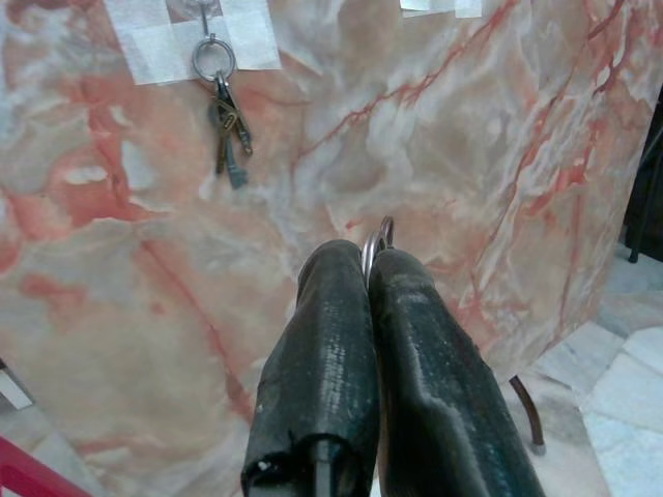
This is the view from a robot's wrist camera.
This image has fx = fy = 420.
Q: What's the camera's distance to the spot at (491,79) in inches?
A: The depth at the spot at (491,79) is 17.2 inches.
Q: How long would a straight line from the spot at (463,51) to the spot at (341,256) be in inches?
A: Measured in 3D, the distance from the spot at (463,51) to the spot at (341,256) is 15.3 inches.
Q: Please determine whether the spot at (207,123) is closer to the camera than the spot at (341,256).
A: No.
Q: What depth would a depth sensor at the camera report for the spot at (20,17) in inches?
A: Relative to the camera, the spot at (20,17) sits at a depth of 9.0 inches.
Q: Need depth of the spot at (545,69) from the camera. Give it in inches.
A: From the lens, the spot at (545,69) is about 18.8 inches away.
Q: What's the distance to the spot at (463,51) from the camera position in inches?
A: The spot at (463,51) lies at roughly 15.8 inches from the camera.
Q: Checking: how far is the spot at (229,397) from the spot at (20,17) in inches?
A: Going straight from the spot at (229,397) to the spot at (20,17) covers 13.6 inches.
